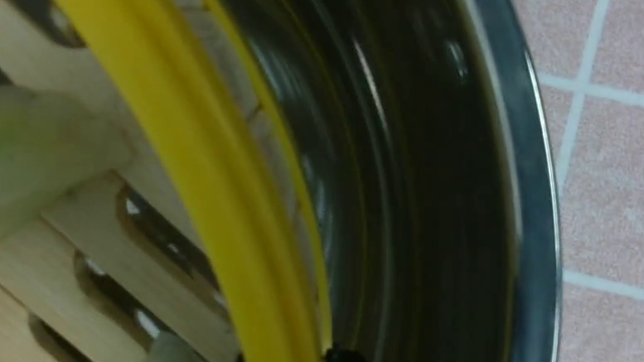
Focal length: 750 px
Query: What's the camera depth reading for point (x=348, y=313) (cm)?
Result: 14.5 centimeters.
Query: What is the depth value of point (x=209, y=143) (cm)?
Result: 7.0 centimeters.
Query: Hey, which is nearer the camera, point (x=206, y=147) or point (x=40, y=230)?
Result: Point (x=206, y=147).
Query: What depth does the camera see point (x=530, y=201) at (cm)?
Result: 12.6 centimeters.
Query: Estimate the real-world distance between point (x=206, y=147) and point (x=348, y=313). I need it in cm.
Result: 8.2 centimeters.
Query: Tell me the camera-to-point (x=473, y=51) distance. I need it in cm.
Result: 12.6 centimeters.
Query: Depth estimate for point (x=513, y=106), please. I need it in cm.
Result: 12.6 centimeters.
